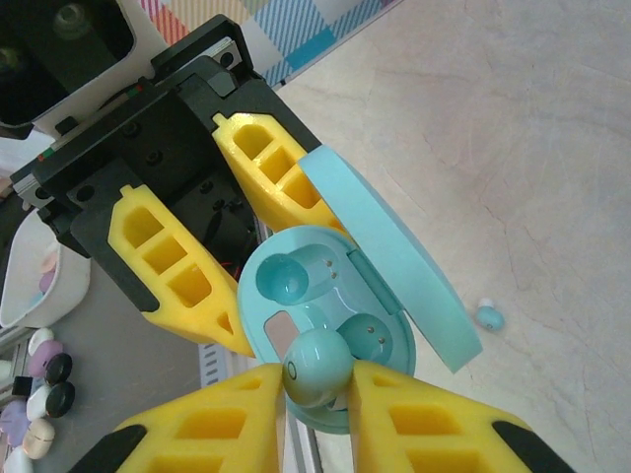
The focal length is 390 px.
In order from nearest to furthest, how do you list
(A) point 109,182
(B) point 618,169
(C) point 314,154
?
(C) point 314,154
(A) point 109,182
(B) point 618,169

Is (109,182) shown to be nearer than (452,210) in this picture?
Yes

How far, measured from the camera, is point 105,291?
2.074ft

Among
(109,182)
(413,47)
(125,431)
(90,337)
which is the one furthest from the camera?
(90,337)

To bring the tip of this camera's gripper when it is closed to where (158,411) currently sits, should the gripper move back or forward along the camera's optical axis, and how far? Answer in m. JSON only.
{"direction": "back", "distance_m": 0.025}

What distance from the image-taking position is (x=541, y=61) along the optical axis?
386mm

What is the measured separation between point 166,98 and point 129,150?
0.022m

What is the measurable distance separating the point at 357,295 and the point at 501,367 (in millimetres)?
258

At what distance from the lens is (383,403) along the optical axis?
69 mm

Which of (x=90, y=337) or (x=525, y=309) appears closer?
(x=525, y=309)

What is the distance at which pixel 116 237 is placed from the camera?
112 millimetres

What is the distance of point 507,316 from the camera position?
316 millimetres

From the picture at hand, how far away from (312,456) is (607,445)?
0.745 ft

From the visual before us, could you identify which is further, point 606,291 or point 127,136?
point 606,291

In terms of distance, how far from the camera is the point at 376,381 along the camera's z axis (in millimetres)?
80

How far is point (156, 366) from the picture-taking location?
50.7 centimetres

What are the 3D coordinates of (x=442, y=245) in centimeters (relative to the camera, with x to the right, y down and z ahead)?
(12.5, 0.8, 36.9)

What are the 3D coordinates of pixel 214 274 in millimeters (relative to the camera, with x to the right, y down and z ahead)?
(-28, 11, 113)

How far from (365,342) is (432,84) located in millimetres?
422

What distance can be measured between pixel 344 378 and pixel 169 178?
4.32 inches

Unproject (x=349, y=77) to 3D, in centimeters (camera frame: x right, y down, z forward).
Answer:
(5.3, -21.9, 52.6)

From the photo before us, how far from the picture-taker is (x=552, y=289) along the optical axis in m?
0.307

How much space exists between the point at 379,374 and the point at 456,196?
1.089ft

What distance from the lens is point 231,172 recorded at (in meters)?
0.166

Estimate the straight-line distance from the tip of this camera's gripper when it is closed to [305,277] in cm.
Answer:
3.3

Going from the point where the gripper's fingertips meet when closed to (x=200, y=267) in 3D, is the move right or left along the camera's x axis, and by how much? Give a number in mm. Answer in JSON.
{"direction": "left", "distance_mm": 34}

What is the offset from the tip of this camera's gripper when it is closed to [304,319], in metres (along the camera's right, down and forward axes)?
(-0.003, -0.013, 0.013)
